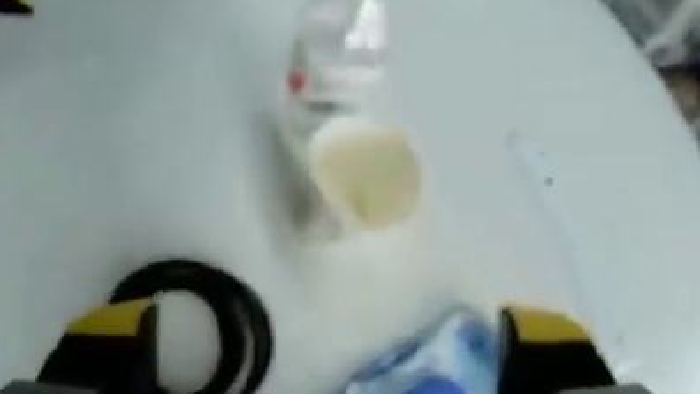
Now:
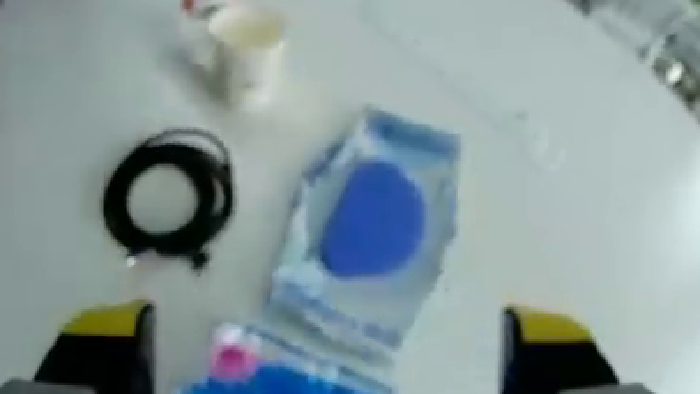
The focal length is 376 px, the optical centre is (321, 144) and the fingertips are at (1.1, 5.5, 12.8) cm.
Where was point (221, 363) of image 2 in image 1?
out of view
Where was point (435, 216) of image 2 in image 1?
out of view
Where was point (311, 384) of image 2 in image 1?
out of view
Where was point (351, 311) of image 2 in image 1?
out of view
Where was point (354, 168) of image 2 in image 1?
[418, 383]
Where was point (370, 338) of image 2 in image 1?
out of view
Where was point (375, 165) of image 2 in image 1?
[444, 384]
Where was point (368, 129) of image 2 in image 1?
[456, 337]
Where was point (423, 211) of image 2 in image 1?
out of view
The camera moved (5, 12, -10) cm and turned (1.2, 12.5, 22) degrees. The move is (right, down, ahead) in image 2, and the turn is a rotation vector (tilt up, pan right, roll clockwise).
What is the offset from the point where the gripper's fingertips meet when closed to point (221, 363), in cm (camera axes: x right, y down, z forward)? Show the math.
Same point in image 1: out of view, so can't triangulate
Depth ≈ 21.3 cm
Right of the camera ≈ -6.7 cm
Down from the camera ≈ 14.5 cm
Offset = (right, down, depth) − fingertips = (-6.7, 14.5, 21.3) − (1.1, 5.5, 12.8) = (-7.8, 9.0, 8.5) cm
Would closing now pinch that exact spot? no
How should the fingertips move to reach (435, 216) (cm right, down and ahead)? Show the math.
Same point in image 1: out of view, so can't triangulate
Depth ≈ 29.9 cm
Right of the camera ≈ 9.5 cm
Down from the camera ≈ 6.0 cm
Offset = (right, down, depth) − fingertips = (9.5, 6.0, 29.9) − (1.1, 5.5, 12.8) = (8.4, 0.5, 17.1) cm
Would closing now pinch that exact spot? no
